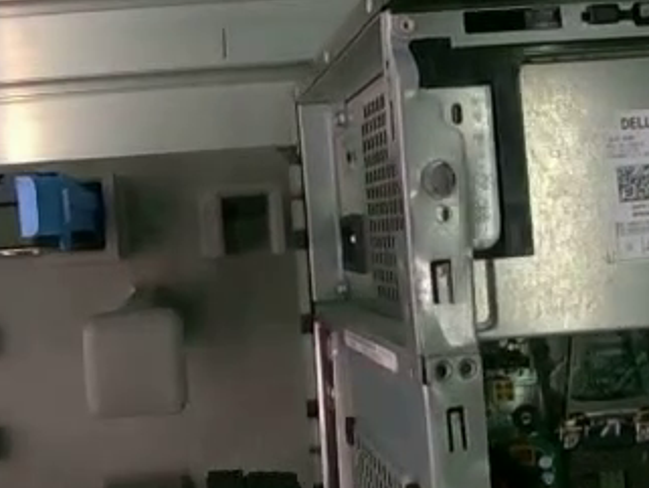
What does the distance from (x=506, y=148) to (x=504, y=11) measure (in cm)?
3.7

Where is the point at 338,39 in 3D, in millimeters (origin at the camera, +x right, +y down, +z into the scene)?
(5, -70, 276)

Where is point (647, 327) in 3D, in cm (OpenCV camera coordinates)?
(8.9, 2.3, 24.1)

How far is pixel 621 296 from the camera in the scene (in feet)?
0.78

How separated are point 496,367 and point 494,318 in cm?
15.3

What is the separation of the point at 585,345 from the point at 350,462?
0.442ft

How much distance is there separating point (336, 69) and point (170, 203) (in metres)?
0.11

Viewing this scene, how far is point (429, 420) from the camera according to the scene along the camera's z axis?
21.4cm

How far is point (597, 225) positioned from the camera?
0.24 metres

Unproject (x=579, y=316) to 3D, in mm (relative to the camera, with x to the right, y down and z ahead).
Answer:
(69, 20, 237)

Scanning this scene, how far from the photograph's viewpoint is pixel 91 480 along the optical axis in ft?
1.17

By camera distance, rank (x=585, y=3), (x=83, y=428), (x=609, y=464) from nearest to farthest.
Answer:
(x=585, y=3)
(x=83, y=428)
(x=609, y=464)

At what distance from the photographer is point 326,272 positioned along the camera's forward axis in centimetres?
37.3

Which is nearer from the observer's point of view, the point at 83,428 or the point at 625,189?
the point at 625,189

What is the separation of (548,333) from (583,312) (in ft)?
0.04

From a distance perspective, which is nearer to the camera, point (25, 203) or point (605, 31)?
point (25, 203)

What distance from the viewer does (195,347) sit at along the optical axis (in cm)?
36.7

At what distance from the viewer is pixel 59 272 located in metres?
0.35

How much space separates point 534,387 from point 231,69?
20.0 centimetres

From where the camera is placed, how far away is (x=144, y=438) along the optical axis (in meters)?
0.36

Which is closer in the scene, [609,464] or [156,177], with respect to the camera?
[156,177]

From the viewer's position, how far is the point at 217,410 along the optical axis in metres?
0.37

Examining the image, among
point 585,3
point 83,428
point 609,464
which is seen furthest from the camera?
point 609,464
